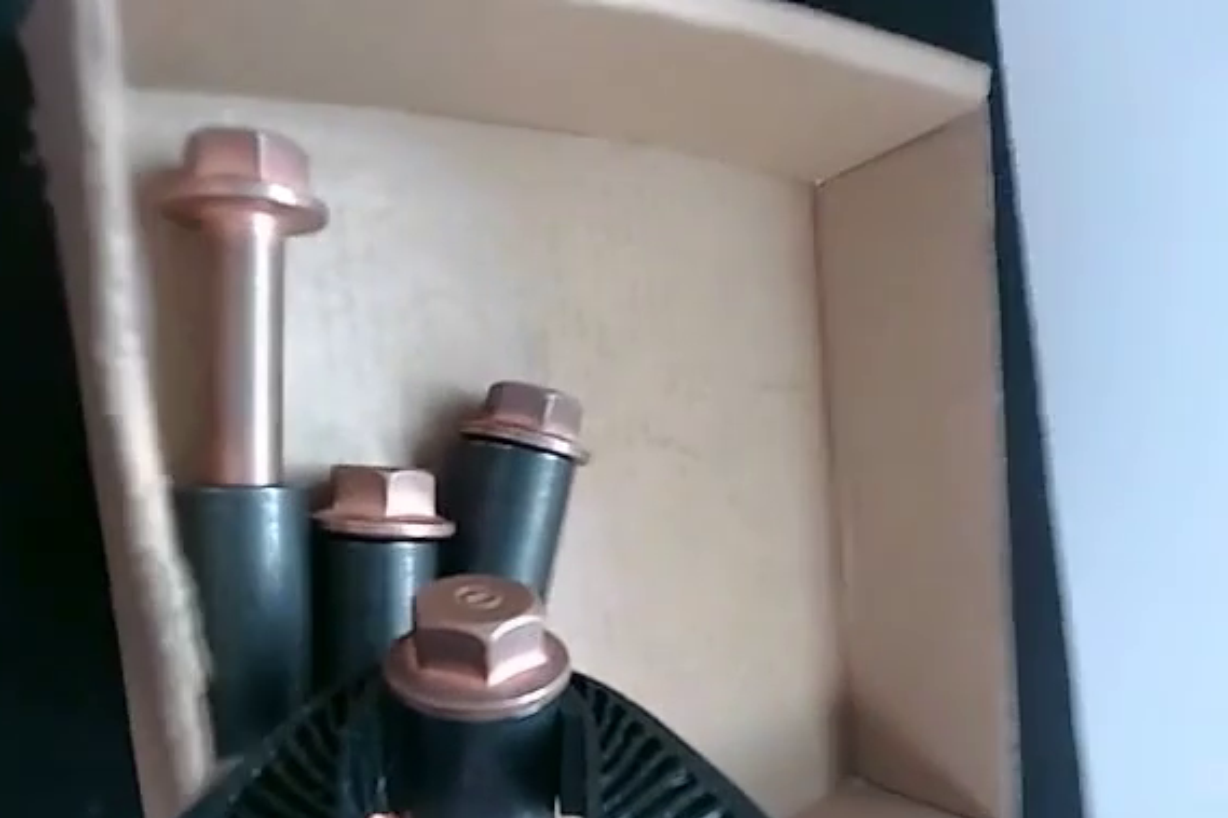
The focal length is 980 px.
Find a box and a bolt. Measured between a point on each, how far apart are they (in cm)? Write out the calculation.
Box: pixel (702, 216), depth ≈ 21.0 cm
Bolt: pixel (242, 184), depth ≈ 13.4 cm
Offset across the image ≈ 7.8 cm
Depth offset = 21.0 - 13.4 = 7.6 cm
Total distance = sqrt(offset across the image^2 + depth offset^2) = sqrt(7.8^2 + 7.6^2) = 10.9 cm
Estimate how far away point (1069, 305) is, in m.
0.29
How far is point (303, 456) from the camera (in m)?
0.16
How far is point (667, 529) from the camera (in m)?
0.21
